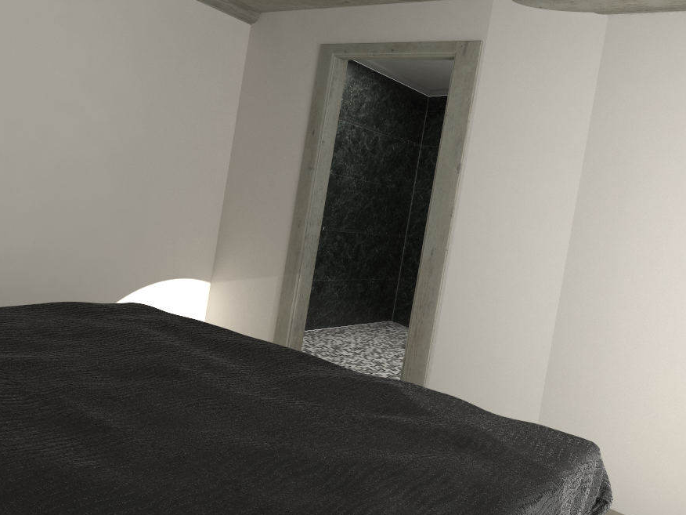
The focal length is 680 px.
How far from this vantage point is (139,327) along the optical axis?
2801 mm

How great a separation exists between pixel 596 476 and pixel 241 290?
404 cm

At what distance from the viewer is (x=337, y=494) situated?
1.52 metres

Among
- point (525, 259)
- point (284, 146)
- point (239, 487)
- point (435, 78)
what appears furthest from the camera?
point (435, 78)

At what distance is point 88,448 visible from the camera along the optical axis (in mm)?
1610

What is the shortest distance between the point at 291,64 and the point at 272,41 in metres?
0.35

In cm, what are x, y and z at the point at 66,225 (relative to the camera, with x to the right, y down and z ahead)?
(-180, -22, 491)

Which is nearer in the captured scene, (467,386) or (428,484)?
(428,484)

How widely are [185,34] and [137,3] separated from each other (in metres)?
0.43

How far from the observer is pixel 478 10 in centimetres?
417

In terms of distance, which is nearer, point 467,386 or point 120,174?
point 467,386

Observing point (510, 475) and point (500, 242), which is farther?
point (500, 242)

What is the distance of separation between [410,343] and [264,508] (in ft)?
10.0

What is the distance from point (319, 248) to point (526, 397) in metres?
3.57

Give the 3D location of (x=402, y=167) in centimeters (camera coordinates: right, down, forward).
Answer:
(70, -107, 807)

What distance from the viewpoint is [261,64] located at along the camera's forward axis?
18.7ft

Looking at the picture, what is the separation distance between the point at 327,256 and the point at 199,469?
224 inches

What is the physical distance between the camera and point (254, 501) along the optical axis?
1446 millimetres

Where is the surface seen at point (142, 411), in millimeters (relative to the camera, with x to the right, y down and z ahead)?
(-505, 392, 1875)

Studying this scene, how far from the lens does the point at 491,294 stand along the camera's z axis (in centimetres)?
406

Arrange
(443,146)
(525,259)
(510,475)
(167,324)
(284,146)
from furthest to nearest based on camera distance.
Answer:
1. (284,146)
2. (443,146)
3. (525,259)
4. (167,324)
5. (510,475)

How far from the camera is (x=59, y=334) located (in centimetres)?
257

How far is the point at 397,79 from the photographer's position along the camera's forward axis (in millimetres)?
7570
